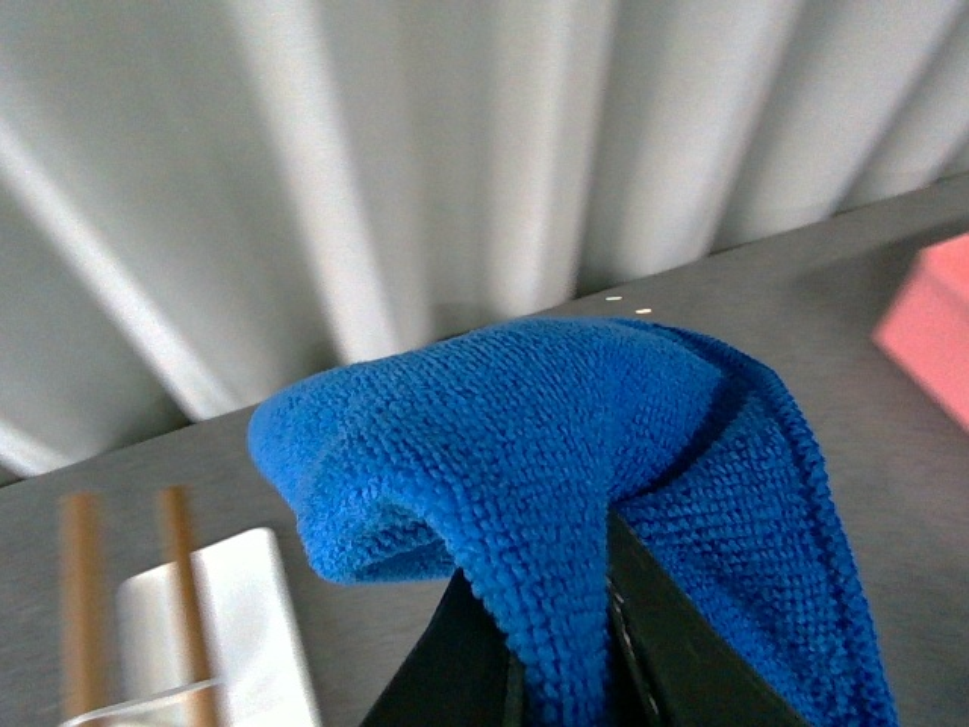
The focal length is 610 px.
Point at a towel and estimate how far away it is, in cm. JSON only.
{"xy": [482, 450], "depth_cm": 7.3}
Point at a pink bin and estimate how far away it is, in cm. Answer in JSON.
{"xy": [924, 332], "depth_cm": 52.6}
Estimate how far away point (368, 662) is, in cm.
41.1
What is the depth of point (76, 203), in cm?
32.6
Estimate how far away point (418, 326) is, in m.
0.56
